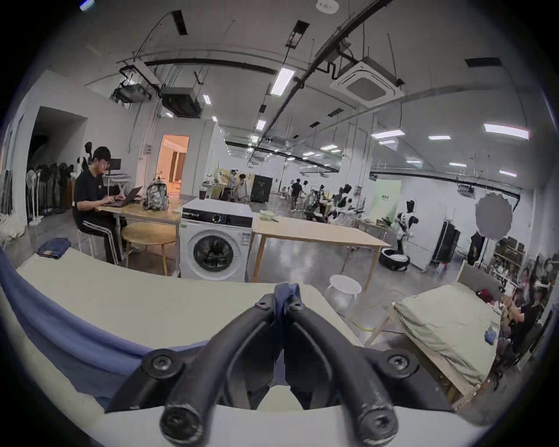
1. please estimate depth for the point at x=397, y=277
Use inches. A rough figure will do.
About 107 in from the camera.
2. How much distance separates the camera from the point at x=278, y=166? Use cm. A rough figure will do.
Approximately 741 cm.
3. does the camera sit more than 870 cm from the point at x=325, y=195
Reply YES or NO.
NO
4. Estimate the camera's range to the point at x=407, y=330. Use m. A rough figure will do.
Estimated at 0.88 m.
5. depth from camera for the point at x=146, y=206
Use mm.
Looks like 1273 mm.
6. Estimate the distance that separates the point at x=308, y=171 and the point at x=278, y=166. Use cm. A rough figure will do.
roughly 144 cm
